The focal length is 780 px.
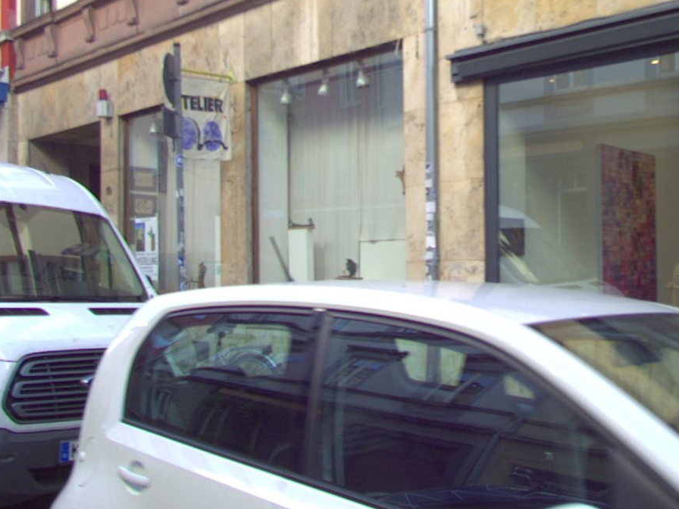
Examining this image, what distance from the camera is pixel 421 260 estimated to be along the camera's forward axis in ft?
23.5

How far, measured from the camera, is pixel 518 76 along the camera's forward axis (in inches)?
250

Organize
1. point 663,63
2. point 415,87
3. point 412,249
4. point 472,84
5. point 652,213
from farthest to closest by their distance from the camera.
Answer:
point 652,213 → point 412,249 → point 415,87 → point 472,84 → point 663,63

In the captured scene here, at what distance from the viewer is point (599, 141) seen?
27.4 feet

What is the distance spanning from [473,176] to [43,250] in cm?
368

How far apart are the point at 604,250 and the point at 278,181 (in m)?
3.89

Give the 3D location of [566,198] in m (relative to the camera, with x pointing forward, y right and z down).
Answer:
(7.82, 2.34, -0.56)

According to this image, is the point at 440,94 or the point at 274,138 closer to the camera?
the point at 440,94

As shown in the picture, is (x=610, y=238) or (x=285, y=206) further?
(x=285, y=206)

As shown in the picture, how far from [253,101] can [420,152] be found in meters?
2.80

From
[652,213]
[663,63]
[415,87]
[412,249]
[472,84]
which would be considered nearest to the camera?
[663,63]

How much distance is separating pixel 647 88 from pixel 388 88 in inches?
129

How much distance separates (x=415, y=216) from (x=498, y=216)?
163 centimetres

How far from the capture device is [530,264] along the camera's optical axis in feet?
23.4

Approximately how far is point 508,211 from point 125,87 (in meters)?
6.62

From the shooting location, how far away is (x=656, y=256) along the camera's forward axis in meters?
9.10

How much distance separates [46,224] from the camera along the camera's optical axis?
6617 millimetres

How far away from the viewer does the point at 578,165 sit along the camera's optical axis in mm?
8015

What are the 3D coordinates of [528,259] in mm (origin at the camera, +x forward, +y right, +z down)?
(7019, 1738, 40)

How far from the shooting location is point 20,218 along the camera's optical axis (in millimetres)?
5700

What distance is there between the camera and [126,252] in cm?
605

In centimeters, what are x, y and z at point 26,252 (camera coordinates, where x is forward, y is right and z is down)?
(664, -253, -2)

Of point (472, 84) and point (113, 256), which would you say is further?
point (472, 84)
